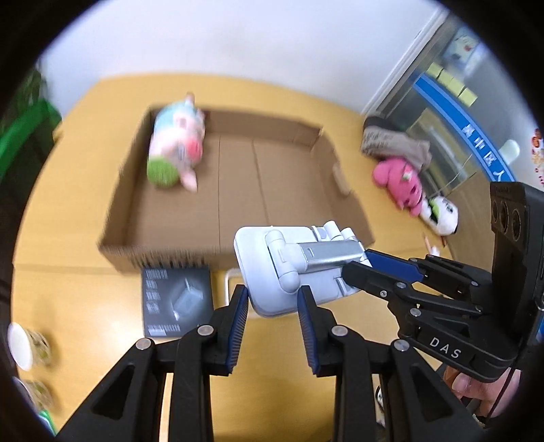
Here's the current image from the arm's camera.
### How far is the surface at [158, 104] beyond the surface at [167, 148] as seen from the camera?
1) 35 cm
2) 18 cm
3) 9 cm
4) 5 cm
2

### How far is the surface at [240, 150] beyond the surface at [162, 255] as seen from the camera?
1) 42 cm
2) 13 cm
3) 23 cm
3

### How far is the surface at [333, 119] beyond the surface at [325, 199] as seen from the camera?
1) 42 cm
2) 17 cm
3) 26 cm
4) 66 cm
3

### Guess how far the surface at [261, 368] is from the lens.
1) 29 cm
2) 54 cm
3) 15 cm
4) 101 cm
1

